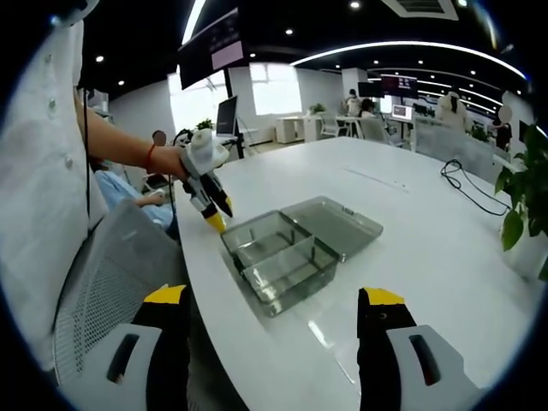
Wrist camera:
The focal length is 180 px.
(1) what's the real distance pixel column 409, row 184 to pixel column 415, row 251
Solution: 32.1 centimetres
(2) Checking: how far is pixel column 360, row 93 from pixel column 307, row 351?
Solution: 423.6 centimetres
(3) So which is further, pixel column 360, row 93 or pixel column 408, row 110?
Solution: Pixel column 360, row 93
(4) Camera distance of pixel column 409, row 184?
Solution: 46.2 centimetres
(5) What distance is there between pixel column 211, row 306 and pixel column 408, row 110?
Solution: 306.5 centimetres
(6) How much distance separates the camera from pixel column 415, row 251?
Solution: 24.7 centimetres
